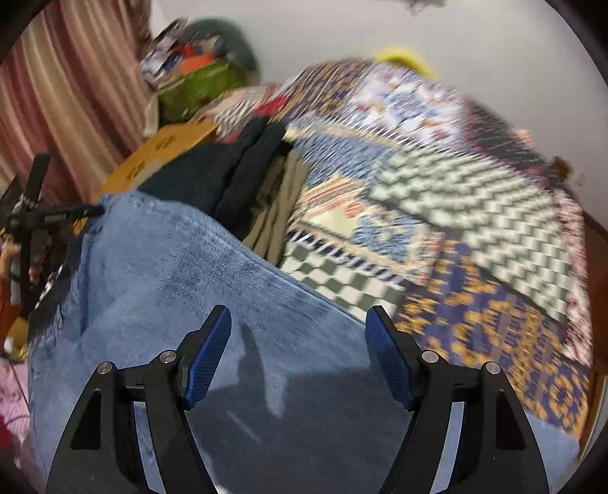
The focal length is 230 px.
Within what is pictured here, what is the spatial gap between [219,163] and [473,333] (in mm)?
253

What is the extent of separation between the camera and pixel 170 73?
98.3cm

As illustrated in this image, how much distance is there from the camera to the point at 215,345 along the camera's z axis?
8.8cm

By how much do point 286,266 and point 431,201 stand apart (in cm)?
14.4

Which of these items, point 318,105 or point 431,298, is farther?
point 318,105

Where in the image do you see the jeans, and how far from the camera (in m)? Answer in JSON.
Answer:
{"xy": [182, 288], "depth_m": 0.139}

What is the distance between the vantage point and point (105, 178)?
108.2 centimetres

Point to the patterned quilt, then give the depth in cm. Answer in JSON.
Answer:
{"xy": [456, 212], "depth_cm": 18.6}

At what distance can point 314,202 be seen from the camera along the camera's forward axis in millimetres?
217

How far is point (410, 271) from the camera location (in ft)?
0.560

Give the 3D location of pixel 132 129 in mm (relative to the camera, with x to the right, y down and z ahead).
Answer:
(-1104, -830, 1119)

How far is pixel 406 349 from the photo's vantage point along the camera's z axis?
7.5 cm

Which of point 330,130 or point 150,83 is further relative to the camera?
point 150,83

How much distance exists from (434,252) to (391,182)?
78 mm

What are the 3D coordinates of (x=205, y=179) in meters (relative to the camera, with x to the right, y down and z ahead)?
(-0.078, -0.063, 0.182)

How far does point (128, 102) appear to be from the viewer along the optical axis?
101.2 centimetres

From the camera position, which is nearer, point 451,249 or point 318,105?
point 451,249

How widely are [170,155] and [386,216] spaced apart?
1.991ft

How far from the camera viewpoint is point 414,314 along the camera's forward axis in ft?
0.511
